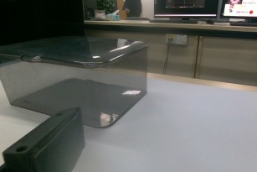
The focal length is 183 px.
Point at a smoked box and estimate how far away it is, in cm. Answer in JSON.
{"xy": [74, 75], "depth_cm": 24.4}
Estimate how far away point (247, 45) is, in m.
1.342
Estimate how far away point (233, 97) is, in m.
0.369
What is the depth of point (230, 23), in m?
1.498
